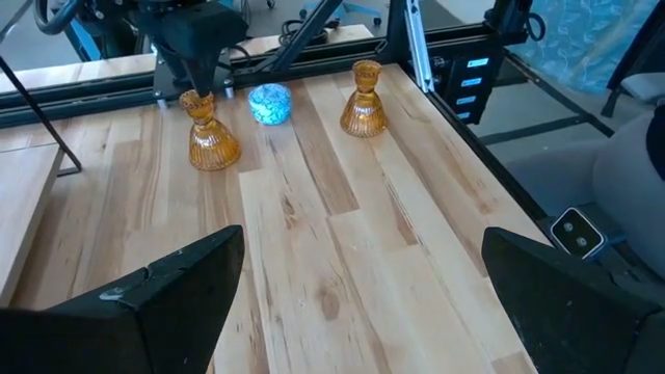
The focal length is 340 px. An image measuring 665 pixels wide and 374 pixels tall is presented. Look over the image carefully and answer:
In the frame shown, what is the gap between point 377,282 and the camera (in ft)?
1.115

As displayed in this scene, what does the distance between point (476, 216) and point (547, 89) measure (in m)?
2.476

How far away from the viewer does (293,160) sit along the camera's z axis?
1.510ft

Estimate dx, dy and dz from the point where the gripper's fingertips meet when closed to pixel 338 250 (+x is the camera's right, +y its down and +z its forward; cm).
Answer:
(-0.6, 4.7, 25.5)

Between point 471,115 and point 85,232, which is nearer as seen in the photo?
point 85,232

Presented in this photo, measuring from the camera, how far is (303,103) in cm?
54.9

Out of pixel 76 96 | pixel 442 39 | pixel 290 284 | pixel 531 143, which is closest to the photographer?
pixel 290 284

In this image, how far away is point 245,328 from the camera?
12.20 inches

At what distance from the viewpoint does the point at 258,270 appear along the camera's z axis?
13.74 inches

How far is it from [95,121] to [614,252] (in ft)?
2.272

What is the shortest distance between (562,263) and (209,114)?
16.16 inches

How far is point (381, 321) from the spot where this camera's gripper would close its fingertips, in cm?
23.1

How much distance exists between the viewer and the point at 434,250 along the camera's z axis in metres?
0.363

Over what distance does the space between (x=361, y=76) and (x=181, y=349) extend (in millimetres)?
426

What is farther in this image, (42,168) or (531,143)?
(531,143)

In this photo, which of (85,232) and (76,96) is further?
(76,96)

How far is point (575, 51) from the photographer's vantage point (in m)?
2.407

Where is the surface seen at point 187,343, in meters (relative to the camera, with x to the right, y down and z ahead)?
(-0.033, 0.034, 0.074)

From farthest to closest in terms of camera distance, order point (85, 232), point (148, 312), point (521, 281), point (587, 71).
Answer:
point (587, 71) → point (85, 232) → point (521, 281) → point (148, 312)

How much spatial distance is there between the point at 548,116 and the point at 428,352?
91.19 inches

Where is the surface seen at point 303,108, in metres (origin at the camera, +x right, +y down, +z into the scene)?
(-0.049, -0.130, 0.541)

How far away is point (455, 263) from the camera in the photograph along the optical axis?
35.2 centimetres

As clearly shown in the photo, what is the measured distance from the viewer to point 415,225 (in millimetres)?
386

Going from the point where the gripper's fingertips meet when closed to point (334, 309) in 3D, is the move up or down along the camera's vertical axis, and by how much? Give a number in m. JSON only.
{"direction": "down", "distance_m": 0.095}

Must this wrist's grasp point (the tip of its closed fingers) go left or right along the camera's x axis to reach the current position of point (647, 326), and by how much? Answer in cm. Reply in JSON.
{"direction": "right", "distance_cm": 4.3}

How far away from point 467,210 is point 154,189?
389mm

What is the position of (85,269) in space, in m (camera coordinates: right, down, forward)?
(-0.263, 0.084, 0.351)
